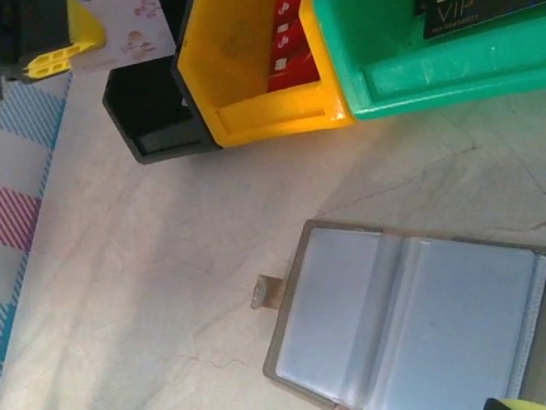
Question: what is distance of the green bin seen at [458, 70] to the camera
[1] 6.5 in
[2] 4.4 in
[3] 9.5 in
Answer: 3

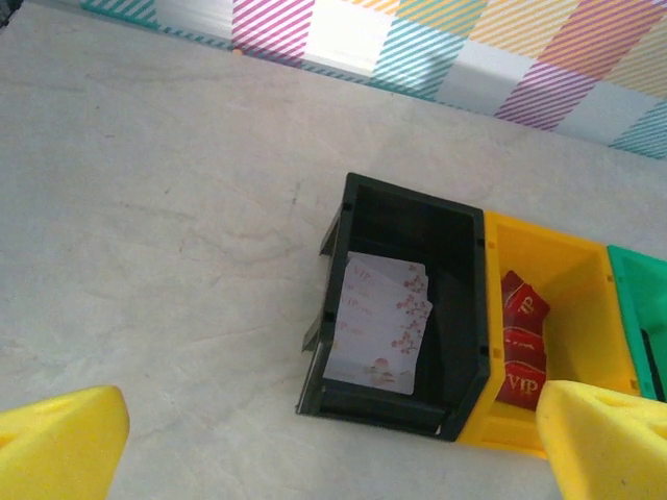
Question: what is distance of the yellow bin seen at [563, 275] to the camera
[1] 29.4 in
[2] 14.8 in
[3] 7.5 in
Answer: 2

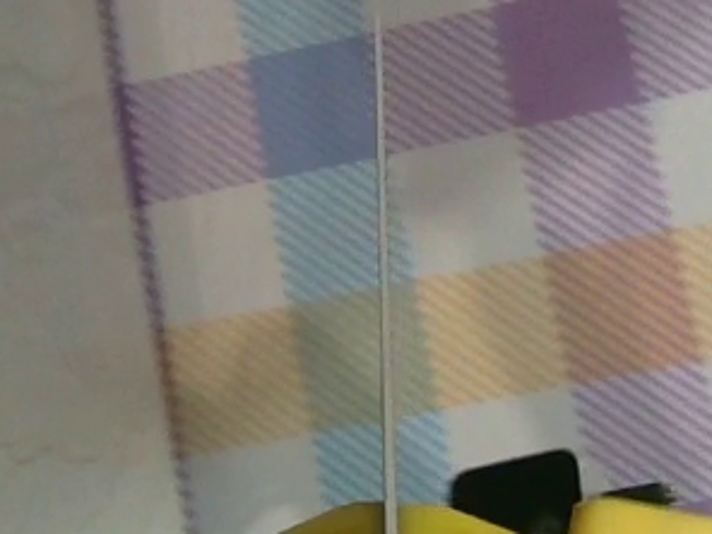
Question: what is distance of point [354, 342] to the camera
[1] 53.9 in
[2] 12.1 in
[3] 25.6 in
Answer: 3

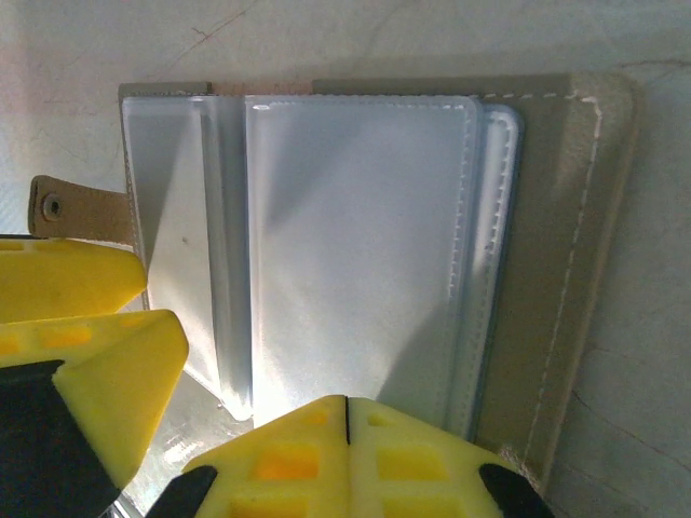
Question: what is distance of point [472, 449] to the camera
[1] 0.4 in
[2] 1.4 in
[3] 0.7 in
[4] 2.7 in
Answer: 4

